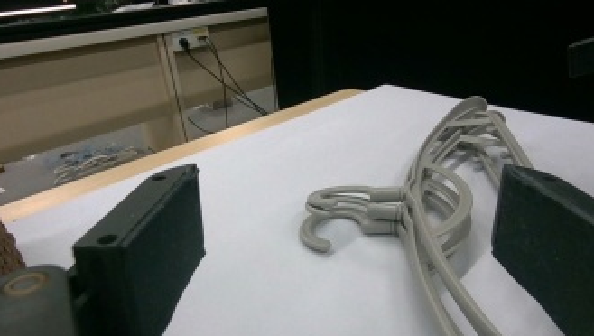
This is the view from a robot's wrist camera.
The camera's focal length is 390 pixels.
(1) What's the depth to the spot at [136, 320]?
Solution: Somewhere near 7.1 cm.
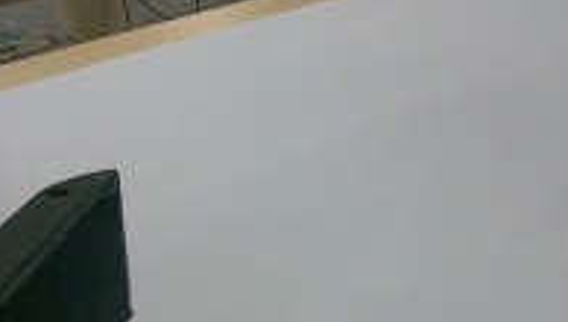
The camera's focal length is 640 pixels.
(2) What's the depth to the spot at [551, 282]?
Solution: Somewhere near 28.5 cm.
